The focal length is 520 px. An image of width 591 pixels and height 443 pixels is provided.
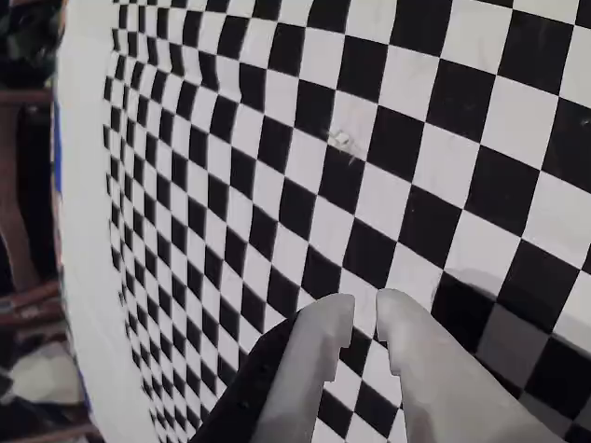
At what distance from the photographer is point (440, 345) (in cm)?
8.8

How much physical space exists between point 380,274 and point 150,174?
0.645ft

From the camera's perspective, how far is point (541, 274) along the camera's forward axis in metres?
0.125

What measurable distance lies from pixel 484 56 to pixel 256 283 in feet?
0.498

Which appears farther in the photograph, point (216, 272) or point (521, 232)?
point (216, 272)

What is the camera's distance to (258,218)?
228 mm

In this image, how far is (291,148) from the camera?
20.1 centimetres

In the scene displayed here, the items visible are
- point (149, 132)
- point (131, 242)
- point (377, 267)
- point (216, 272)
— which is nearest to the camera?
point (377, 267)

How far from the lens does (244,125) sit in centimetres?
22.4

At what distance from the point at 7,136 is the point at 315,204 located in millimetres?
786

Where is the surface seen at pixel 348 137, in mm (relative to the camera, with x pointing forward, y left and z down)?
(176, -18, -29)

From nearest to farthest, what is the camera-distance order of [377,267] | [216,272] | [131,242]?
[377,267], [216,272], [131,242]

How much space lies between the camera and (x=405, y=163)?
0.157 m

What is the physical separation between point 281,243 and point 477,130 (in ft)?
0.348

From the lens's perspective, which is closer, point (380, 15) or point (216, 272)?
point (380, 15)

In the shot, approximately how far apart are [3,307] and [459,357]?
1.357 m

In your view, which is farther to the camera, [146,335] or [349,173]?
[146,335]

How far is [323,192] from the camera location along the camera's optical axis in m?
0.191

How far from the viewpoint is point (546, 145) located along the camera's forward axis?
4.64 inches

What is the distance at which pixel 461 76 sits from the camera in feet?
0.443

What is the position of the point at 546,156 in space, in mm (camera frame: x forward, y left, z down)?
(118, -65, -17)

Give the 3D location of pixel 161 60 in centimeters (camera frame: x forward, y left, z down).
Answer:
(28.8, 8.3, -9.8)

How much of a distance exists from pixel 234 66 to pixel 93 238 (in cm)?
31.7
